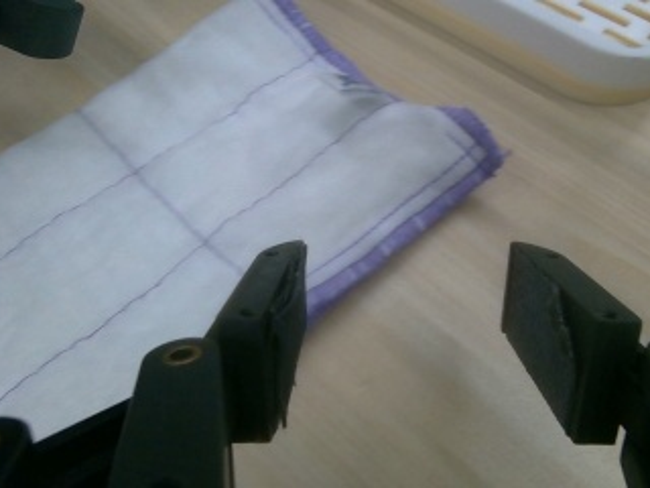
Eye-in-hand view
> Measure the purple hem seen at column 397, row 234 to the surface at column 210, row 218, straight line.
Estimated: 7.0 cm.
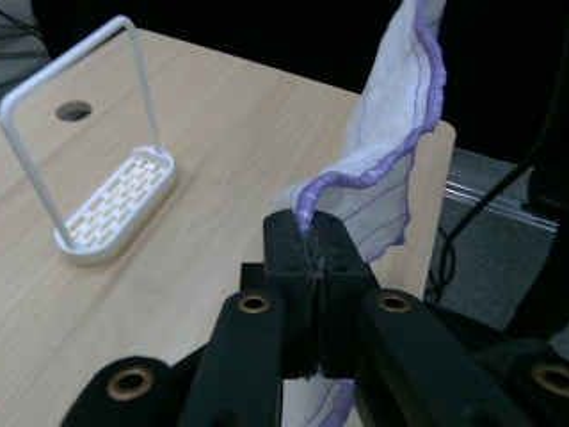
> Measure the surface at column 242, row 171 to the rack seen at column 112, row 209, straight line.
Estimated: 16.4 cm.
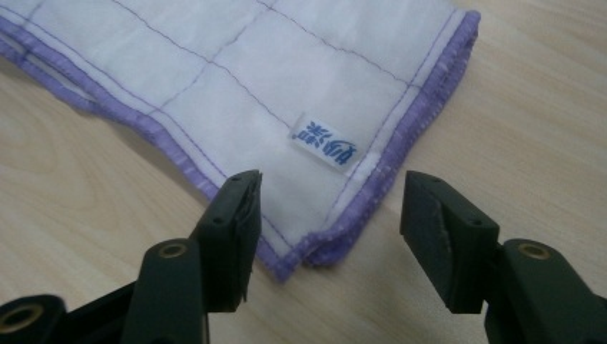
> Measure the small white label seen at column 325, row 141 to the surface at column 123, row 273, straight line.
Estimated: 9.8 cm.
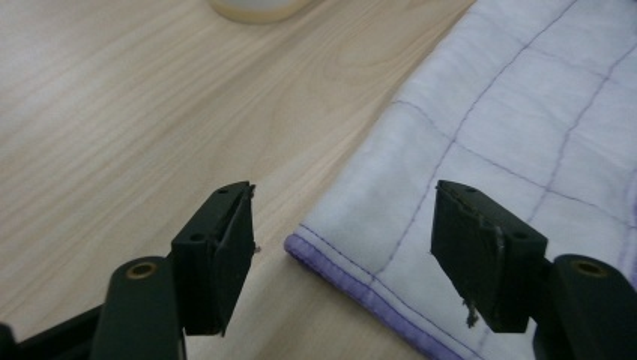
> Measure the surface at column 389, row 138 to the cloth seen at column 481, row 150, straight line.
Estimated: 4.7 cm.
